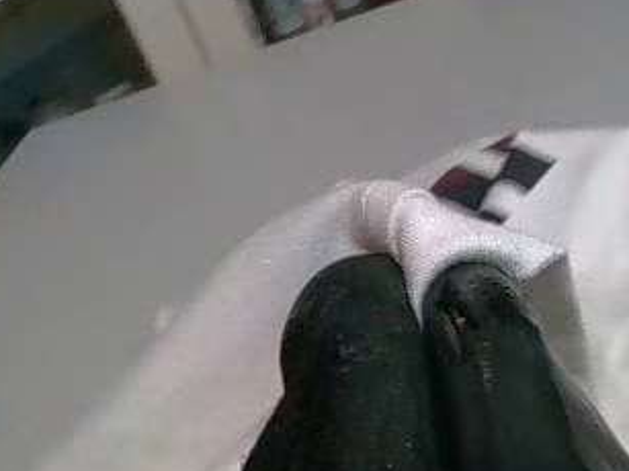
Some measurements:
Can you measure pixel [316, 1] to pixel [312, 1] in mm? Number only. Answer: 6
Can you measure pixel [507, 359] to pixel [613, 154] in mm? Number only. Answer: 227
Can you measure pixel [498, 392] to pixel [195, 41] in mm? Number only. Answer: 947
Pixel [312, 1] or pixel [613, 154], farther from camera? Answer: pixel [312, 1]
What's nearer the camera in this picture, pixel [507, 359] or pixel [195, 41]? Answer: pixel [507, 359]
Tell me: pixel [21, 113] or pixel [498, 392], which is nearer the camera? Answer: pixel [498, 392]
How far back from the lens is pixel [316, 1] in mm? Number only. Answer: 1048
